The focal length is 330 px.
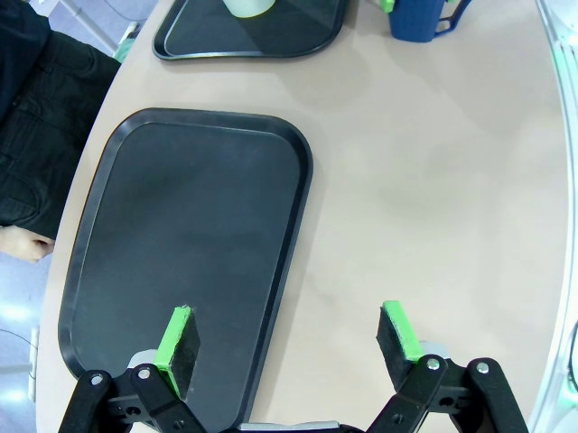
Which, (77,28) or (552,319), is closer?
(552,319)

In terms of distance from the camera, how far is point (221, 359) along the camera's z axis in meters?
0.289

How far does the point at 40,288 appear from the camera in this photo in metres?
1.460

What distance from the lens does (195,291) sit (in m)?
0.309

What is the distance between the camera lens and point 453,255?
10.59 inches

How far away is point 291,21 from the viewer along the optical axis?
14.12 inches

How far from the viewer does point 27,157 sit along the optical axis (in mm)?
371

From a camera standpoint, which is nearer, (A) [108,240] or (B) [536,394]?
(B) [536,394]

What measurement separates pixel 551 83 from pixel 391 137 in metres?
0.234

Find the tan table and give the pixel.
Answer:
(433, 207)

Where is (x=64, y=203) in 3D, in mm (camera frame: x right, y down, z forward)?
(-378, -32, 461)

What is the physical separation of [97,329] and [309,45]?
0.418 meters

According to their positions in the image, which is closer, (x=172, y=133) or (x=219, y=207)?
(x=219, y=207)

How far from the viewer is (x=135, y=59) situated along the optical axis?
410 millimetres

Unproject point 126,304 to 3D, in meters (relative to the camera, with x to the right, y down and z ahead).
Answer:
(-0.178, 0.091, 0.323)

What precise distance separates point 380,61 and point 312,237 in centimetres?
21.1

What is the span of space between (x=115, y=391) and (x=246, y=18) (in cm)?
43.8

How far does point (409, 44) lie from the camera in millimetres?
322

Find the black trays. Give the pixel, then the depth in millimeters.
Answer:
(208, 235), 318 millimeters
